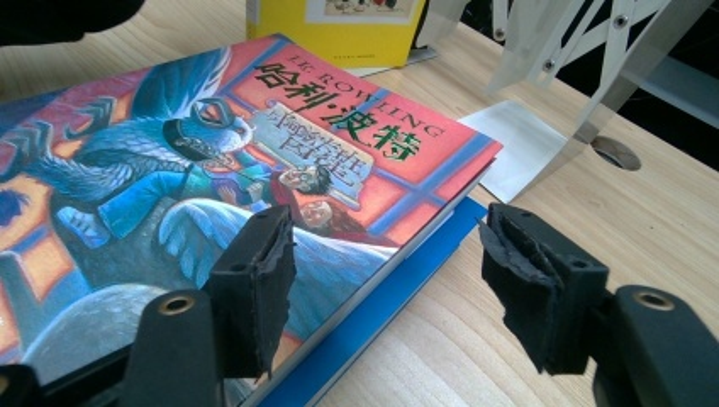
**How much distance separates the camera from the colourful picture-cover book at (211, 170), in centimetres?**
15.6 cm.

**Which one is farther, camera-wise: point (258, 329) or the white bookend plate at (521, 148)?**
The white bookend plate at (521, 148).

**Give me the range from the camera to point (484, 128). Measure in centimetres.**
31.7 cm.

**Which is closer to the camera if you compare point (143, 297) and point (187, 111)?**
Point (143, 297).

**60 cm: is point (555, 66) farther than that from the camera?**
No.

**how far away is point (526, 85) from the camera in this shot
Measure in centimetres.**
39.8 cm.

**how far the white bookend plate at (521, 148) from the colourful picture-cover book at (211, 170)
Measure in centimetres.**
25.2 cm.

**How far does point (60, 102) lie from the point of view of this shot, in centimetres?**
16.5 cm.

